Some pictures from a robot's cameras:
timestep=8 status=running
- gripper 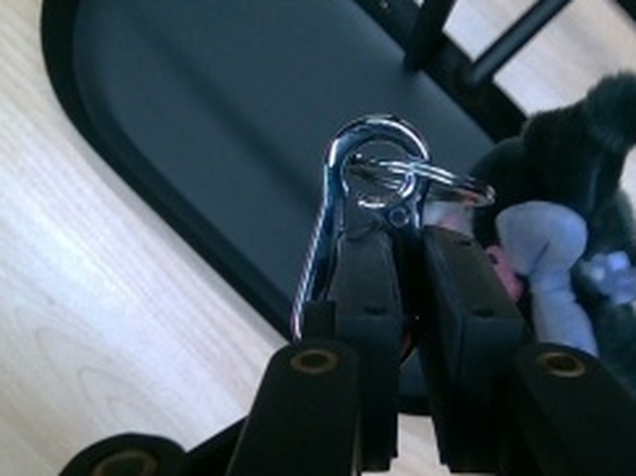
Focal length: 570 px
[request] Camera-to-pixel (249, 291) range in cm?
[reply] 29.3 centimeters
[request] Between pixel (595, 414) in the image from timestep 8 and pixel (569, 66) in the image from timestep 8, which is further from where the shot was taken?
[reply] pixel (569, 66) in the image from timestep 8
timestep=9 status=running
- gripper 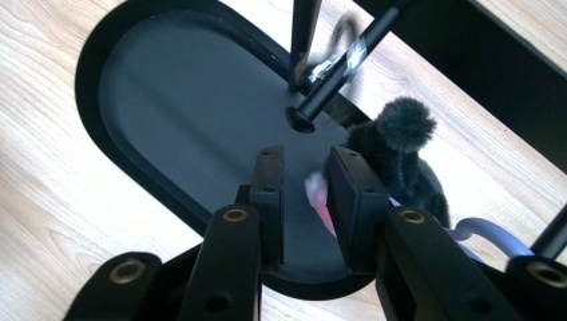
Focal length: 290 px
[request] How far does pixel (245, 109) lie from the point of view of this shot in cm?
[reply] 25.4 centimeters
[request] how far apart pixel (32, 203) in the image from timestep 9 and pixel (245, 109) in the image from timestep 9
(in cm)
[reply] 20.4 centimeters
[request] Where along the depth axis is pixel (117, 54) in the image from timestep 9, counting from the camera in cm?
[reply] 25.4 centimeters
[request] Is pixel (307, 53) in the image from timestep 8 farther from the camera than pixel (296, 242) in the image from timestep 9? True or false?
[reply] true
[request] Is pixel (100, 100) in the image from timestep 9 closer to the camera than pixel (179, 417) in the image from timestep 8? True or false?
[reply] true
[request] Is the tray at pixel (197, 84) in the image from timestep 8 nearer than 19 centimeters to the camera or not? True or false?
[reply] false
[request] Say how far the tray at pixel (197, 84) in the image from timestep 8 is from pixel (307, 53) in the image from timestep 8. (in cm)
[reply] 5.8 centimeters
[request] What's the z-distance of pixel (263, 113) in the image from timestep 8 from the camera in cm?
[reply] 29.3 centimeters
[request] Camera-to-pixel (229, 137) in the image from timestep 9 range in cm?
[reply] 25.4 centimeters
